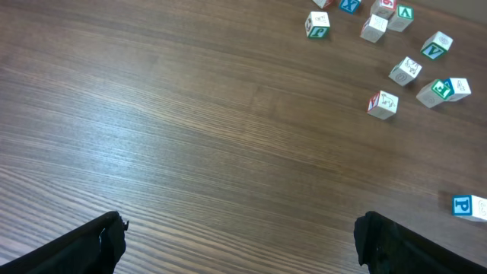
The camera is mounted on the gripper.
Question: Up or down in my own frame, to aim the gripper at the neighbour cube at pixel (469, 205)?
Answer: down

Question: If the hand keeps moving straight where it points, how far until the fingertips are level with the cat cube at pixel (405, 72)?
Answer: 338 mm

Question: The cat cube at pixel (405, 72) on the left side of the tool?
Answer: no

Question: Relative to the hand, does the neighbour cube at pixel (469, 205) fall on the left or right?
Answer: right

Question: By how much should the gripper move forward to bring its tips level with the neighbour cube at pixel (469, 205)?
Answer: 195 mm

